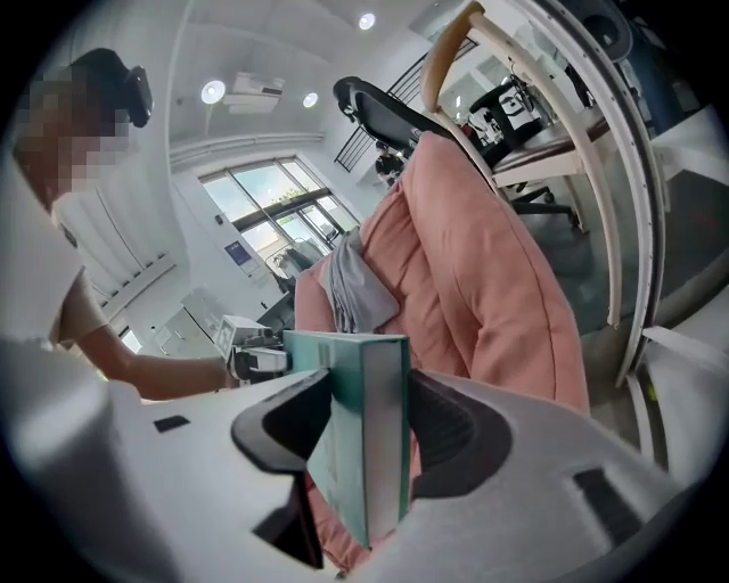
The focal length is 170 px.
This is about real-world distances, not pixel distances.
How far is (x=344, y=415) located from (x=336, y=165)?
23.839 ft

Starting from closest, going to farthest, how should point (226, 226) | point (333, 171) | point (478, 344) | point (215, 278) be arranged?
1. point (478, 344)
2. point (215, 278)
3. point (226, 226)
4. point (333, 171)

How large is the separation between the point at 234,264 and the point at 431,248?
3340 mm

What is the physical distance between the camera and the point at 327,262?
506mm

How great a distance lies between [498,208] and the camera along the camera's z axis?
136mm

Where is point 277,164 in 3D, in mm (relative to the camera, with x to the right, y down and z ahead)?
(-2782, -3828, 4383)

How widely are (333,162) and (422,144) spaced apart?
707.3cm

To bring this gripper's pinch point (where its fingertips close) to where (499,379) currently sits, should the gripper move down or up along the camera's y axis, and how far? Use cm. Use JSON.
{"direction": "down", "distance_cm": 3.0}

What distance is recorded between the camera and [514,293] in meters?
0.116

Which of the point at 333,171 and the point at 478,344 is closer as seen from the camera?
the point at 478,344

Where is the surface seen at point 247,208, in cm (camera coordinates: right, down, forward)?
(-273.7, -178.9, 332.5)

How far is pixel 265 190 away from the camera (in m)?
3.818

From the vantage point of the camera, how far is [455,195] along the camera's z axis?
6.78 inches

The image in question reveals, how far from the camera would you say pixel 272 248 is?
340.8cm

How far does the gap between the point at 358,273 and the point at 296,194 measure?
5.245 meters

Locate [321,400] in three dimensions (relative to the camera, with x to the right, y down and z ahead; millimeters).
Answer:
(-25, 66, 87)

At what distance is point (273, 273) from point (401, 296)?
318.5 cm

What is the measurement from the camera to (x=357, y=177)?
5.829 m

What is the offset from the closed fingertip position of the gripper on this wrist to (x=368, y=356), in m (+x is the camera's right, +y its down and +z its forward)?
(0.008, -0.018, -0.025)

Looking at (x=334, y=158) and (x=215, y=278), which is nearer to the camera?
(x=215, y=278)

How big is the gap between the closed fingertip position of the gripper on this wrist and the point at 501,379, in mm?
129

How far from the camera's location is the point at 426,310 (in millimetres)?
319

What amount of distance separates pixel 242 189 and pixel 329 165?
10.887ft

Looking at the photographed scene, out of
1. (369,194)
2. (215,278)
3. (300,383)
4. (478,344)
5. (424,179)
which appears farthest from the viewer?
(369,194)

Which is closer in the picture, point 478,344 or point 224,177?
point 478,344

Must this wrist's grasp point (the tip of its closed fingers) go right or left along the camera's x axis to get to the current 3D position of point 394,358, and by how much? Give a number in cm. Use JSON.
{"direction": "right", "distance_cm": 2.2}

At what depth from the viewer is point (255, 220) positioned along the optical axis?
333.9 cm
